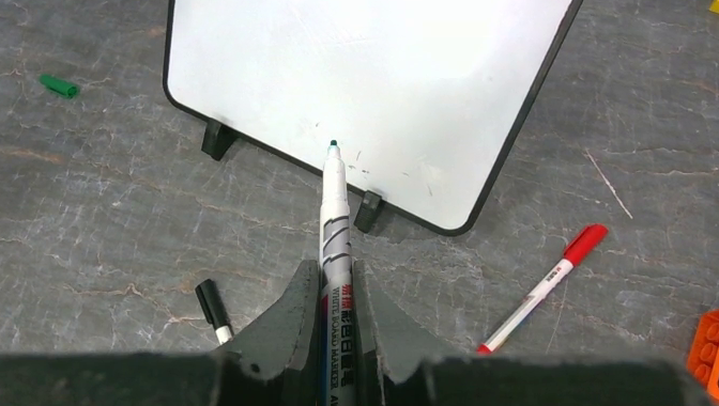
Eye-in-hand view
Out of pixel (402, 95) and pixel (275, 231), the one further from the camera is pixel (275, 231).
The camera's distance to pixel (102, 143) is greater than its distance to pixel (311, 319) by 0.34 metres.
Pixel (394, 140) sits 0.35 metres from the camera.
